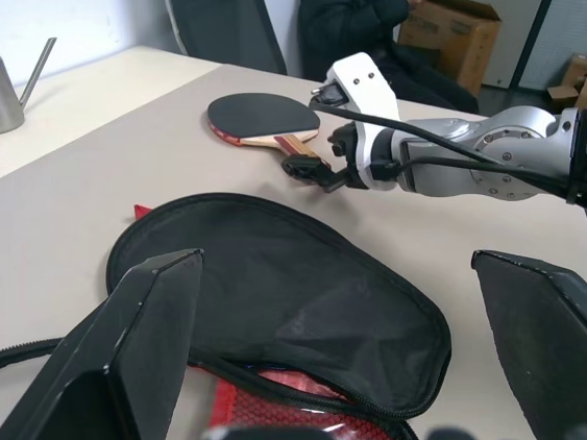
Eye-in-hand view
Pixel 320,394 — depth?
Answer: In camera coordinates, pixel 320,394 has a depth of 234 mm.
How far back from the lens is pixel 298,298?
Answer: From where the picture was taken, pixel 298,298 is about 302 mm away.
what depth is pixel 361,411 at
Answer: Pixel 361,411 lies at roughly 230 mm from the camera.
